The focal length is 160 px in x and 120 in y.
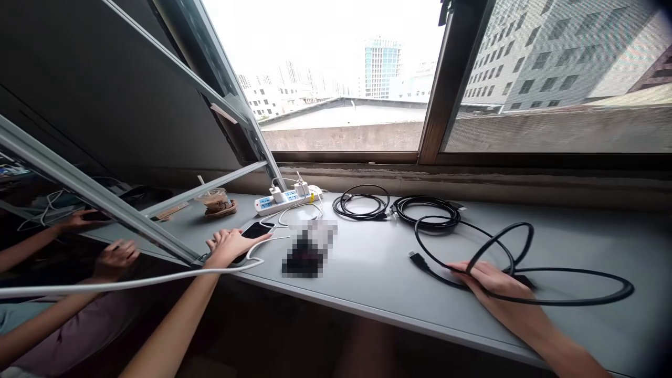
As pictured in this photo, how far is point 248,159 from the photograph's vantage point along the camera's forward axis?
76.6cm

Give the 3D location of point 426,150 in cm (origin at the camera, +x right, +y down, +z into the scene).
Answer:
(26.5, -15.2, 47.9)

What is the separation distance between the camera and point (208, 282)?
0.879ft

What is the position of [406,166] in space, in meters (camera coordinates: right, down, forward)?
(0.229, -0.098, 0.530)

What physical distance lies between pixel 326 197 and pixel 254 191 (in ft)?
1.216

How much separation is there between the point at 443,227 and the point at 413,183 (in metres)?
0.211

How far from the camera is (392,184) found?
56.8 cm

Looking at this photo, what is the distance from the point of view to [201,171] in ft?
2.858

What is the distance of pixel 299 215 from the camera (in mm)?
498

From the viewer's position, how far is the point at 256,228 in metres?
0.471

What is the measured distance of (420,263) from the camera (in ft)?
1.038

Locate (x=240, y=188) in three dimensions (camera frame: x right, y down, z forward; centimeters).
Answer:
(-42.5, -0.7, 73.6)

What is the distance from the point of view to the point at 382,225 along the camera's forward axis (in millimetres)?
431

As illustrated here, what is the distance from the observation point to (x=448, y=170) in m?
0.500
